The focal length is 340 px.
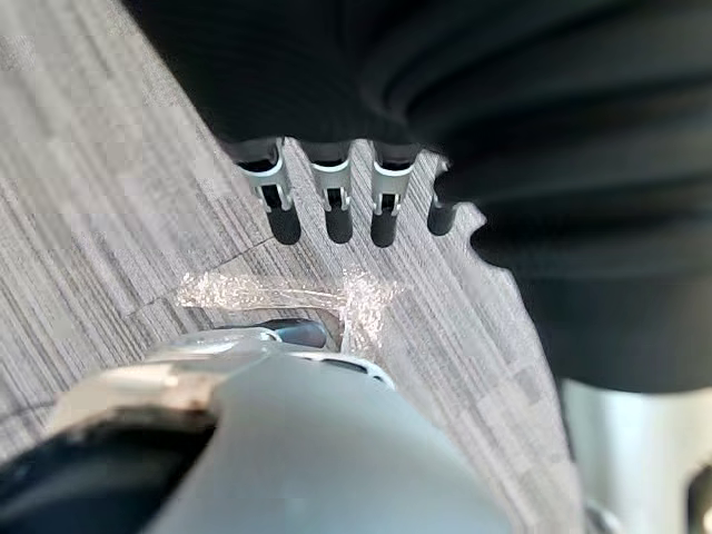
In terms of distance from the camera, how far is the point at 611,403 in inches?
2.24

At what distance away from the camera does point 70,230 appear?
54.7cm

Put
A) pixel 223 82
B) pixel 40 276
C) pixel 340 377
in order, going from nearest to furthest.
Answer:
1. pixel 223 82
2. pixel 340 377
3. pixel 40 276

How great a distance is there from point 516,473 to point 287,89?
746 millimetres

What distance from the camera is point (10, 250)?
0.53 m

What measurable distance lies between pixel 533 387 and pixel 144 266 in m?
0.73

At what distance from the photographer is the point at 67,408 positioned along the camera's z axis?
0.332 ft

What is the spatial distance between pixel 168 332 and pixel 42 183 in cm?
31.0

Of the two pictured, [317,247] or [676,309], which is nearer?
[676,309]

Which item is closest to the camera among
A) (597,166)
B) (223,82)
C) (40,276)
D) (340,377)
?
(597,166)

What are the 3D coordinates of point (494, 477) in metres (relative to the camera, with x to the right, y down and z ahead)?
(0.236, 0.368, 0.618)

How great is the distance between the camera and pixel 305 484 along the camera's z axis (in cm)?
6.7

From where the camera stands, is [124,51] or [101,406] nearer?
[101,406]

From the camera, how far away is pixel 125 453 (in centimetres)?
7.1

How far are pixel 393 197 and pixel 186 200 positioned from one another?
0.52m

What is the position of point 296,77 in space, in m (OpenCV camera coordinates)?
(-0.015, -0.042, 0.070)

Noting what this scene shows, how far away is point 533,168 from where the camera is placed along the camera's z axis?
5.3 cm

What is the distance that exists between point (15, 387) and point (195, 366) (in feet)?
2.23

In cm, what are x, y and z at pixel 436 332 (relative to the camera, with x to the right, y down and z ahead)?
(12.9, 10.0, 61.1)

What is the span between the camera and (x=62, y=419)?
0.356ft

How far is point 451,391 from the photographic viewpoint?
611mm

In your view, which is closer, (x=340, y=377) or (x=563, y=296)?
(x=563, y=296)

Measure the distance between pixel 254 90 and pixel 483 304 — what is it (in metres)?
0.61
